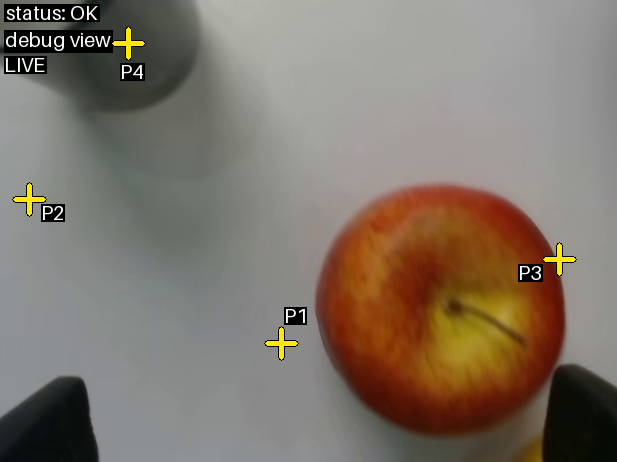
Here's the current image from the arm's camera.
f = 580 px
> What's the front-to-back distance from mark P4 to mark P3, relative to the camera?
Approx. 6.2 cm.
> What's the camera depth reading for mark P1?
Approx. 23.1 cm.
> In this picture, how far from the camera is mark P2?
Approx. 23.0 cm.
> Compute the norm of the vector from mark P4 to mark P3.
Approx. 17.7 cm.
